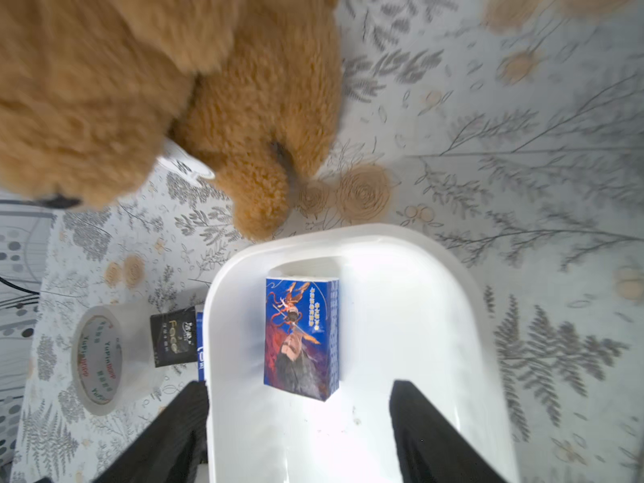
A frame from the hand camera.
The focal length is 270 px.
Input: is the camera less than 30 inches away from the spot at [70, 424]
(Y/N)
Output: Y
Input: camera to the spot at [131, 124] longer than camera to the spot at [578, 279]? (Y/N)
Output: N
Input: whether the spot at [176, 366] is farther from the viewer than the spot at [570, 144]
(Y/N)
Output: Y
